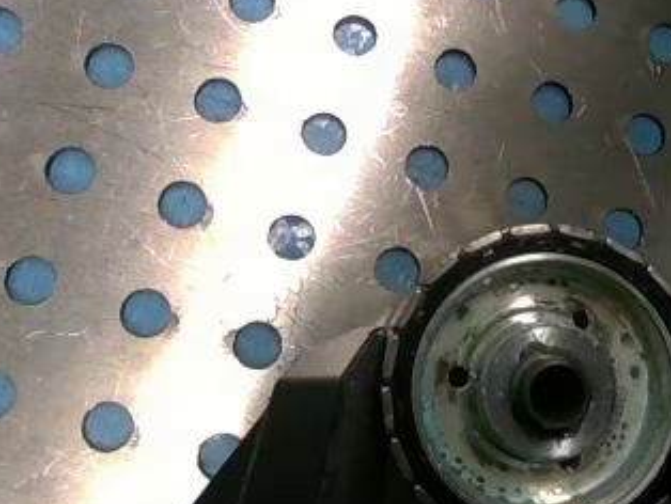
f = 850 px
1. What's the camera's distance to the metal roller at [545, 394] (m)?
0.094
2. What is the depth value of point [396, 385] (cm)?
9.7
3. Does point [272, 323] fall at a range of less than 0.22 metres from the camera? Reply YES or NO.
YES.
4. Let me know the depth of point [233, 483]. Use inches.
3.0
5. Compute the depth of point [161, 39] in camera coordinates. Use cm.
12.8
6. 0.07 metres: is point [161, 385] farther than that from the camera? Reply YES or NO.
YES.
